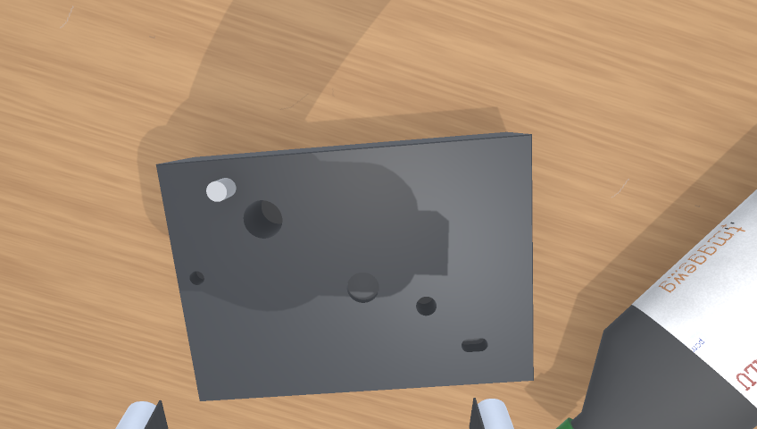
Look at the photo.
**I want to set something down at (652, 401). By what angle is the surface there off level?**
Approximately 45 deg

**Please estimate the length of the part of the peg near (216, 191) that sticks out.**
Approximately 1 centimeter

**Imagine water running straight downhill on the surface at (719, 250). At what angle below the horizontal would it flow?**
Approximately 86 deg

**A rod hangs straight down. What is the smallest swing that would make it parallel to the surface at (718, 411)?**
Approximately 83 deg

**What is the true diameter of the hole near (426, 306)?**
Approximately 1 centimeter

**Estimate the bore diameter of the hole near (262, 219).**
Approximately 2 centimeters

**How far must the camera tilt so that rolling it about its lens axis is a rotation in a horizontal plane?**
Approximately 12 deg

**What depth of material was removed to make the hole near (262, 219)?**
Approximately 3 centimeters

